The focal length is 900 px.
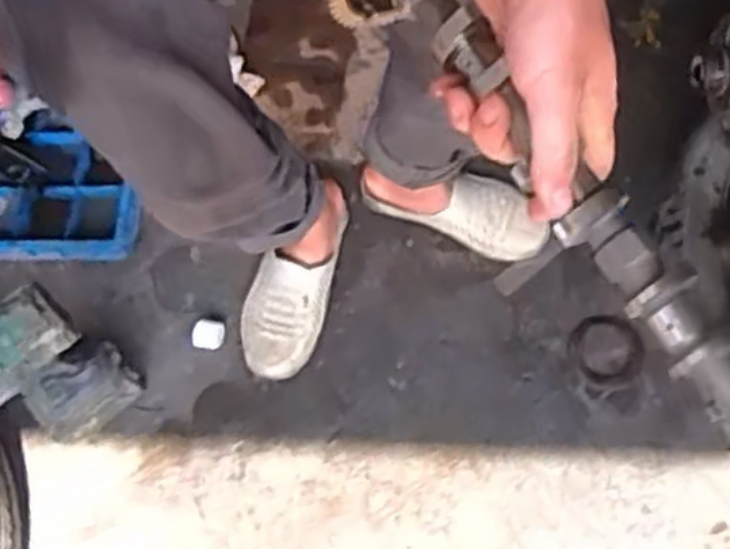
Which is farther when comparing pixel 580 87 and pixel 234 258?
pixel 234 258

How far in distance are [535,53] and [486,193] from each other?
0.82 meters

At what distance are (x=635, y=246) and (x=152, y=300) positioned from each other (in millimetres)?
970

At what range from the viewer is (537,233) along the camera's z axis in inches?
46.09

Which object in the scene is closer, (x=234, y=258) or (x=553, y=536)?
(x=553, y=536)

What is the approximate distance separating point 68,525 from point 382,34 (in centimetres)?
81.5

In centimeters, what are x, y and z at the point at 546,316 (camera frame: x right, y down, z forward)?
(24.6, 5.6, 118.3)

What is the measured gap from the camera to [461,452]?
114.5 centimetres

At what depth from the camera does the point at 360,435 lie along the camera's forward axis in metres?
1.17

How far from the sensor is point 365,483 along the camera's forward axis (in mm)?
1147

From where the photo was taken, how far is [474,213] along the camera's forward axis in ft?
3.88

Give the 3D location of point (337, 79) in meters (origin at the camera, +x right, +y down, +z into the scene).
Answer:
(-0.038, -0.299, 1.377)

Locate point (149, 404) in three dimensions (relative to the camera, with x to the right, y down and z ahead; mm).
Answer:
(-276, 169, 1212)

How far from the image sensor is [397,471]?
114.9 centimetres

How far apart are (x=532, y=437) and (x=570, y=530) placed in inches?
4.83

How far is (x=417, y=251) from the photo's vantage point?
123.7 centimetres

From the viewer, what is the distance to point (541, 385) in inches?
45.79

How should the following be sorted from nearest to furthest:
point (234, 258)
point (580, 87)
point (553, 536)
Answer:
point (580, 87), point (553, 536), point (234, 258)

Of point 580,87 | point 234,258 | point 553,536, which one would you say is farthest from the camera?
point 234,258

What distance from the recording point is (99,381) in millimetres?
1136

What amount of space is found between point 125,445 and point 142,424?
0.119 feet

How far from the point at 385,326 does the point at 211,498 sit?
1.016 ft

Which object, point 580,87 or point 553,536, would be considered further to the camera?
point 553,536
